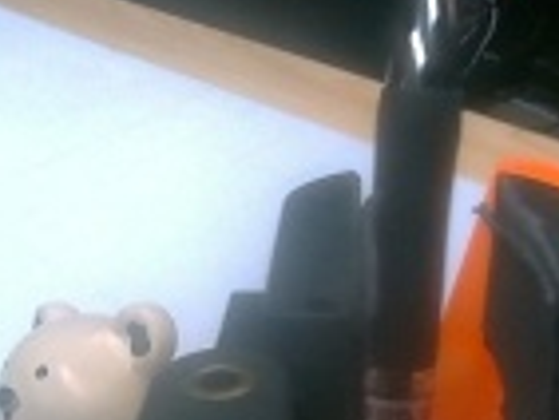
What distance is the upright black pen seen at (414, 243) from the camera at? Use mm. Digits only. 96
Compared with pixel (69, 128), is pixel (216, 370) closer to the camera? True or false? true
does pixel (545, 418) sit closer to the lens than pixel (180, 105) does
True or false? true
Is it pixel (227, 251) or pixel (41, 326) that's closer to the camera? pixel (41, 326)
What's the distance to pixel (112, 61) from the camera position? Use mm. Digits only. 481
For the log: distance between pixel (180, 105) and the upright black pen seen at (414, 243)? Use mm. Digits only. 347
